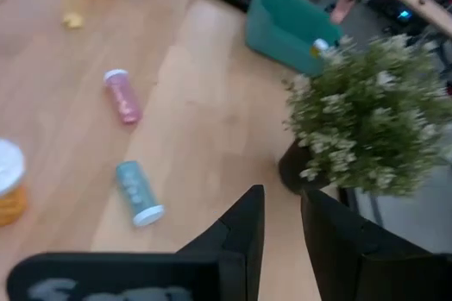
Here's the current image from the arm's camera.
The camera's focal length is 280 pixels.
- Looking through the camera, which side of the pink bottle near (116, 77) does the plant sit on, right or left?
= right
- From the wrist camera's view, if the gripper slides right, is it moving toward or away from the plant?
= toward
